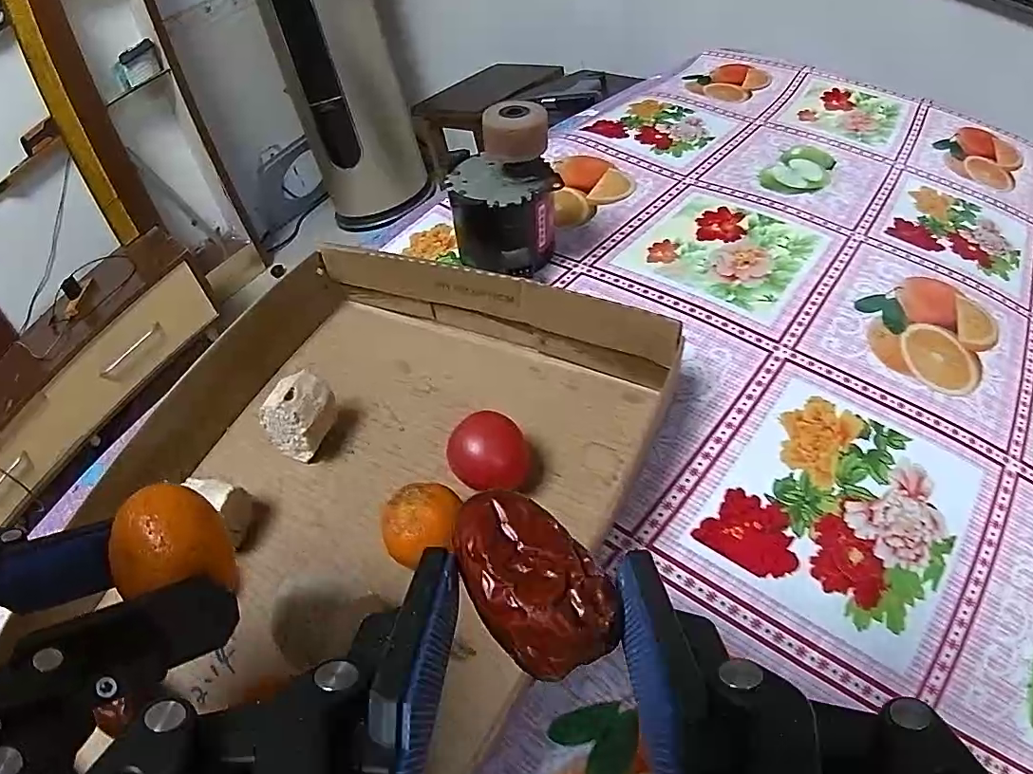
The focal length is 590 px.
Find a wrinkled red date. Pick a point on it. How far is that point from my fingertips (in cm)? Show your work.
Where the fingertips would meet: pixel (536, 576), depth ≈ 12.9 cm
Wrinkled red date: pixel (532, 583), depth ≈ 10.8 cm
Forward = object depth - fingertip depth = 10.8 - 12.9 = -2.1 cm
Right of the fingertips ≈ -0.1 cm
Down from the fingertips ≈ -0.4 cm
Distance = sqrt(forward^2 + right^2 + down^2) = sqrt((-2.1)^2 + (-0.1)^2 + (-0.4)^2) = 2.1 cm
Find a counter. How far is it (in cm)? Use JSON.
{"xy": [850, 370], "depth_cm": 24.3}
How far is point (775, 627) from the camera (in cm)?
17.8
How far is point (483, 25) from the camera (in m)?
1.481
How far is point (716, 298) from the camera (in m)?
0.287
